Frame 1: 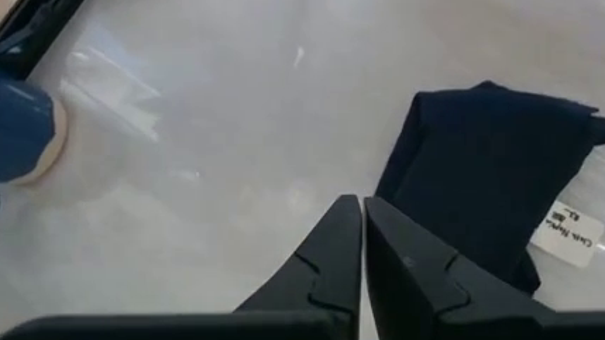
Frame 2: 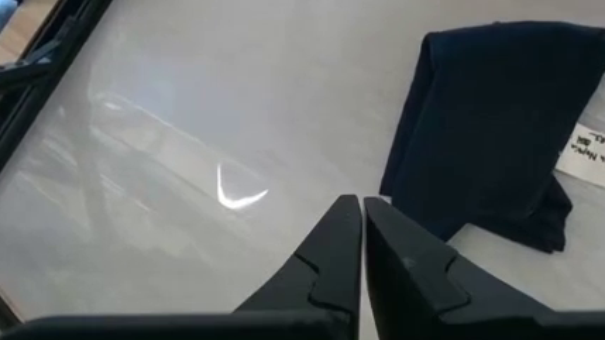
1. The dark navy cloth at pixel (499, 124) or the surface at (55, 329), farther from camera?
The dark navy cloth at pixel (499, 124)
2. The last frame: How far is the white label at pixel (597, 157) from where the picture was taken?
295 millimeters
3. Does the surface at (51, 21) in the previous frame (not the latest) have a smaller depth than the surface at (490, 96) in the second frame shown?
No
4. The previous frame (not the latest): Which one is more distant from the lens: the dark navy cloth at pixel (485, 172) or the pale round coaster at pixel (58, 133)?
The pale round coaster
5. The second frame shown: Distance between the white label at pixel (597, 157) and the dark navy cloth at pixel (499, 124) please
70 millimeters
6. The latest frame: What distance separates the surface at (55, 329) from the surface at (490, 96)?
306 millimeters
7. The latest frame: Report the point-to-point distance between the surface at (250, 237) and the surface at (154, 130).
171 millimeters
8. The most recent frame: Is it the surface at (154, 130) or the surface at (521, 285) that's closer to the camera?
The surface at (521, 285)
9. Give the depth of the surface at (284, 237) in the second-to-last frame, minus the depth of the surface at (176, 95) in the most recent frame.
-98 millimeters
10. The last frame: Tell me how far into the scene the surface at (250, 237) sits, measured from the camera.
398 millimeters
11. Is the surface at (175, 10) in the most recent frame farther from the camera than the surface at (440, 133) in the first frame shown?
Yes
